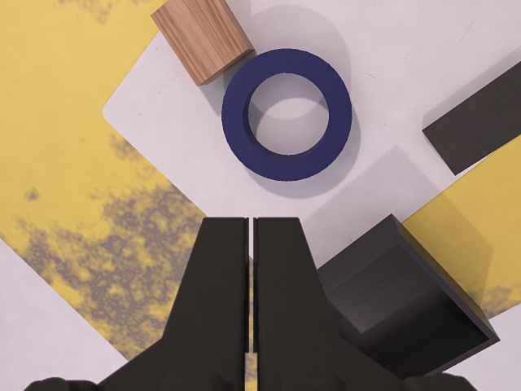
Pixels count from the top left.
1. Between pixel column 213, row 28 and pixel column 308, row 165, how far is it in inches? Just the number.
5.5
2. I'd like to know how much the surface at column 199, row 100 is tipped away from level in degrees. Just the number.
0
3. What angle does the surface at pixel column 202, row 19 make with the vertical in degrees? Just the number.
90
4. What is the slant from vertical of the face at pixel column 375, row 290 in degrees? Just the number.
90
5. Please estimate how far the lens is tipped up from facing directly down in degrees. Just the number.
22
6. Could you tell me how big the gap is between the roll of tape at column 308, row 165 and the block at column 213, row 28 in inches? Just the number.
0.3
